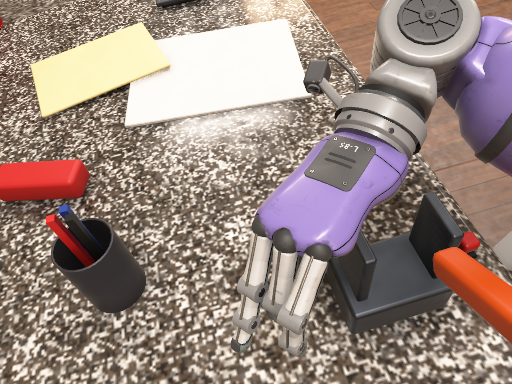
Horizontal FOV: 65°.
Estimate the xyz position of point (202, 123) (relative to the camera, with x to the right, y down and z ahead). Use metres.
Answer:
(-0.089, -0.114, 0.669)

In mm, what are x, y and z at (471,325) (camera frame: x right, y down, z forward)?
(226, 140, 421)

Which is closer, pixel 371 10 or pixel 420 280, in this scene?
pixel 420 280

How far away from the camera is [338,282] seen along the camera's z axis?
1.367 feet

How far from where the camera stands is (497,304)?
232mm

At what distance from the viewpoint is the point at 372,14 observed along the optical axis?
2.96 m

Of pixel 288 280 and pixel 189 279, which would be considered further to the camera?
pixel 189 279

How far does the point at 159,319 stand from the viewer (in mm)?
464

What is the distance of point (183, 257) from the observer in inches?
20.15

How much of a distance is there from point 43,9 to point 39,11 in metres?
0.01

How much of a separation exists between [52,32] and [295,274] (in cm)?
93.4

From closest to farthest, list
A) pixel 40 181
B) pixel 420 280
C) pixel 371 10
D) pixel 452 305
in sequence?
pixel 420 280, pixel 452 305, pixel 40 181, pixel 371 10

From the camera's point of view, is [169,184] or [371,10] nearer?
[169,184]

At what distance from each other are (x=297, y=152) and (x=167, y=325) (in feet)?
1.00

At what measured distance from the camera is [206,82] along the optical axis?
0.73 meters

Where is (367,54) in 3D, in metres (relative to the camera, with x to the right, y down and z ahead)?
(0.737, -0.908, 2.656)

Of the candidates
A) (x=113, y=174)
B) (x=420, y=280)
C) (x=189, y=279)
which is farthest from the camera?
(x=113, y=174)

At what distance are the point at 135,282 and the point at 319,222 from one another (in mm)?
303

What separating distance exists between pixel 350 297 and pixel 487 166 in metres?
1.90

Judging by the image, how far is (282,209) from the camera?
252mm

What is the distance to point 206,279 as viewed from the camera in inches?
19.24

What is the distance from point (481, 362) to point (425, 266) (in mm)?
106

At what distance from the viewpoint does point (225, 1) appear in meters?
0.93
